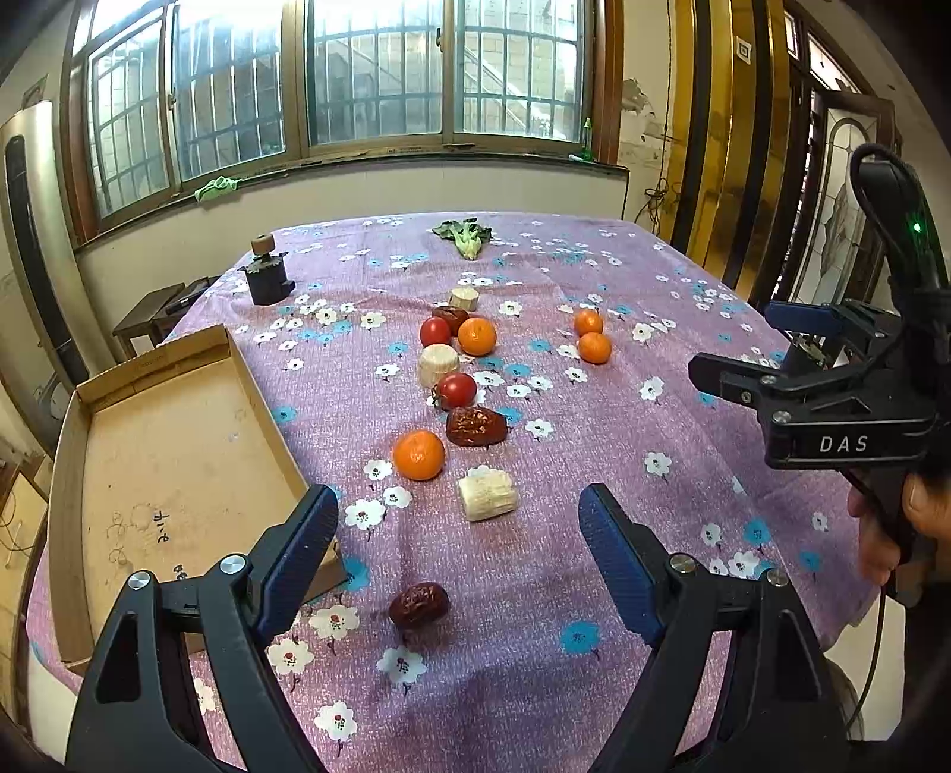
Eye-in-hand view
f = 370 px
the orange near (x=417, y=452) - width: 34 millimeters
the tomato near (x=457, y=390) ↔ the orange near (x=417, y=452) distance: 67 millimeters
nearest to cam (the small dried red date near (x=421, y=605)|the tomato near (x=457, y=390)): The small dried red date
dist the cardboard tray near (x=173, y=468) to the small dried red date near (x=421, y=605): 220 millimeters
